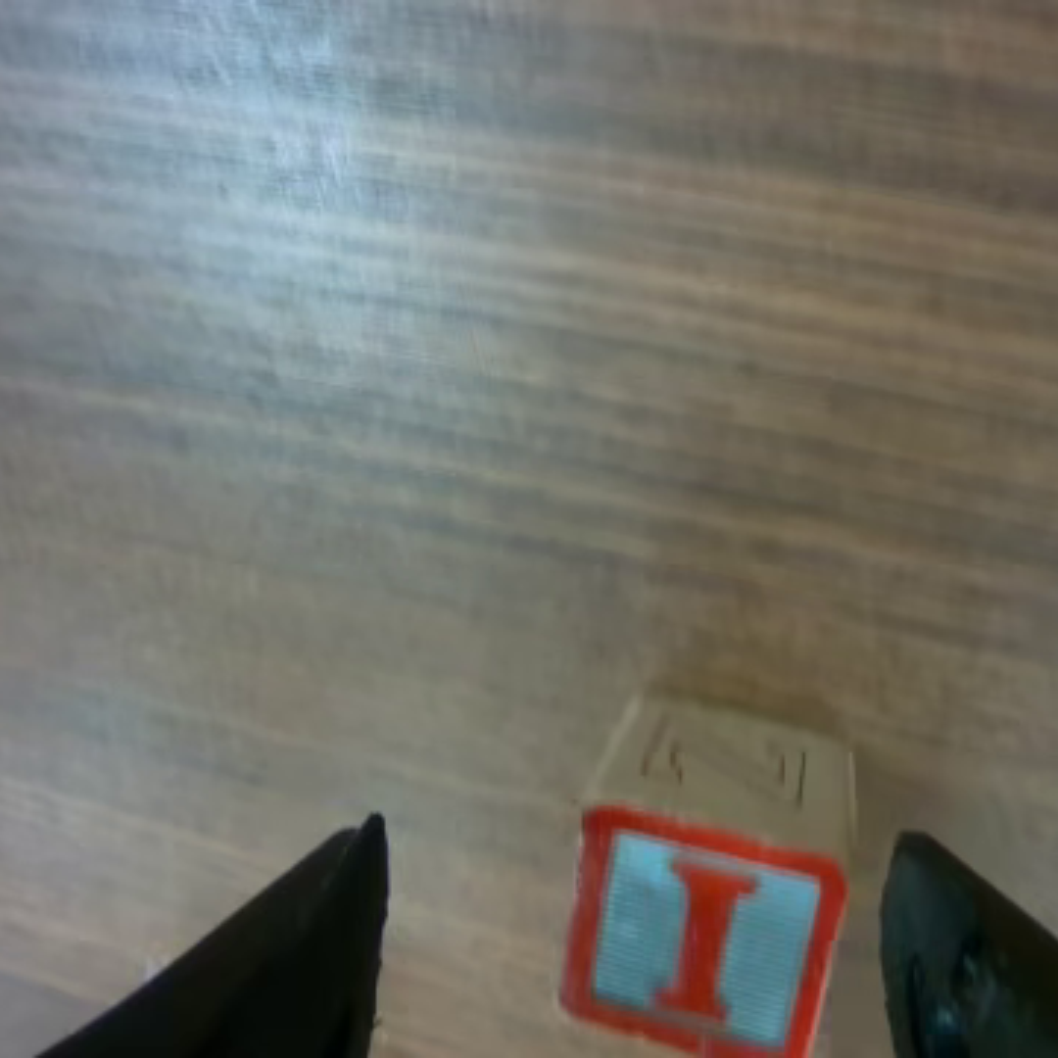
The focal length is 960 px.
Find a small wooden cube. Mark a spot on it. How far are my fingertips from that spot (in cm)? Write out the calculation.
Where the fingertips would meet: pixel (632, 876), depth ≈ 9.5 cm
Small wooden cube: pixel (718, 803), depth ≈ 10.9 cm
Forward = object depth - fingertip depth = 10.9 - 9.5 = 1.4 cm
Right of the fingertips ≈ 1.0 cm
Down from the fingertips ≈ -0.3 cm
Distance = sqrt(forward^2 + right^2 + down^2) = sqrt(1.4^2 + 1.0^2 + (-0.3)^2) = 1.7 cm
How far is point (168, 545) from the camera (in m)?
0.143
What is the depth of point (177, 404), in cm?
13.7
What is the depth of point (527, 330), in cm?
12.4
